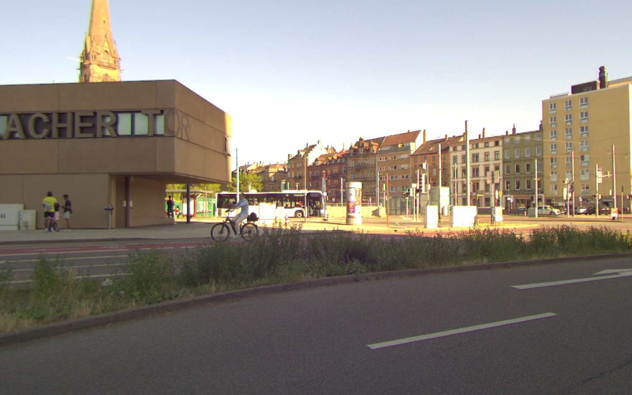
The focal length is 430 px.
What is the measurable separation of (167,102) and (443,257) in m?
17.6

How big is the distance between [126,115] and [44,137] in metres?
4.52

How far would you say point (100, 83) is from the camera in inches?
905

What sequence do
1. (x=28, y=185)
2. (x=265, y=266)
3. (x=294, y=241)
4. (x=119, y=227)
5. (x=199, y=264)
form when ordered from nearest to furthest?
(x=199, y=264) < (x=265, y=266) < (x=294, y=241) < (x=119, y=227) < (x=28, y=185)

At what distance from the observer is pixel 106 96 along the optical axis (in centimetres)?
2296

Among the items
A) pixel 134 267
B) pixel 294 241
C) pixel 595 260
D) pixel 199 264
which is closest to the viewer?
pixel 134 267

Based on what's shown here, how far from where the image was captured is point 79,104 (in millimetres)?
23133

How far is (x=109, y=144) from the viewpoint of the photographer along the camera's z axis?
22828 mm

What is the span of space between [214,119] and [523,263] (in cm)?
2281

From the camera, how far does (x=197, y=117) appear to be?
25.6 meters

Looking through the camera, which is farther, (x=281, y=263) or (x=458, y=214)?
(x=458, y=214)

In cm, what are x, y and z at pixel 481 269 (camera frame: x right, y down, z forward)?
(352, 146, 895)

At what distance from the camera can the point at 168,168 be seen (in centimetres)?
2248

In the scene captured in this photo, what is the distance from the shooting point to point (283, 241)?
9271 millimetres

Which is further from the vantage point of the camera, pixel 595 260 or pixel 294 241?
pixel 595 260

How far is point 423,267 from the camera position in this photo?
8.61 meters

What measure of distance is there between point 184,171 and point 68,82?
7.41 m

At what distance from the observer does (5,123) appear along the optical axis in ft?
89.3

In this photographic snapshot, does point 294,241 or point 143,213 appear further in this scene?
point 143,213

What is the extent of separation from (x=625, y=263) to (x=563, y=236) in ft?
11.0

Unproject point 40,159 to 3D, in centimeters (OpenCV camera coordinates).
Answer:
(-1464, -195, 2336)

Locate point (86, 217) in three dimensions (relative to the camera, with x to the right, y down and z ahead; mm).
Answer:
(-12045, 989, 22976)

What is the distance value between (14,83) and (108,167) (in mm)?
6974
